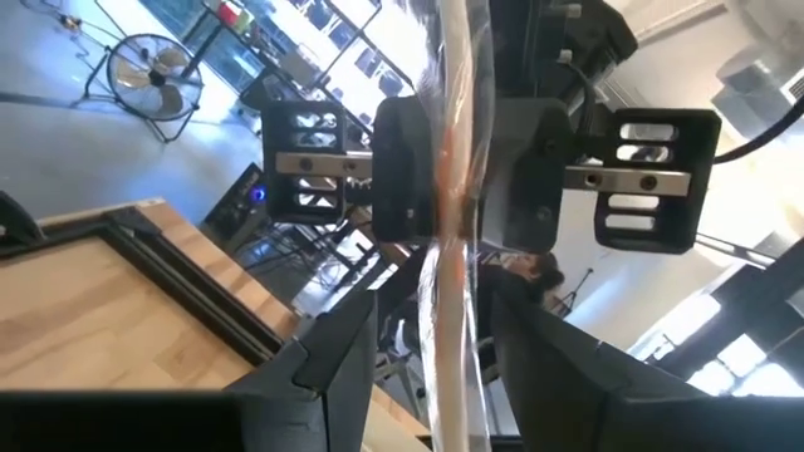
> Where do I need to move, side to side and up and down, to be pointing at the wrapper at column 452, row 378 in millimetres?
3 mm to the right, 20 mm down
